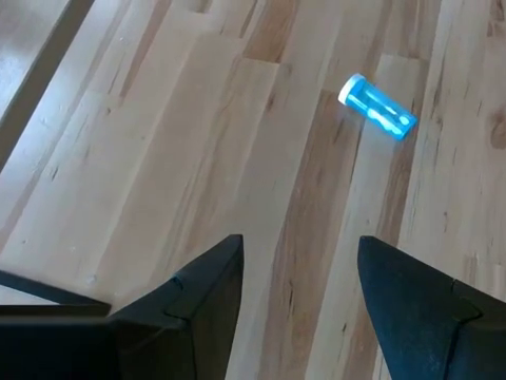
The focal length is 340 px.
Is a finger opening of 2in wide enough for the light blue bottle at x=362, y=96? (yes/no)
yes
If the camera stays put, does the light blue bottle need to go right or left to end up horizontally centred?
left
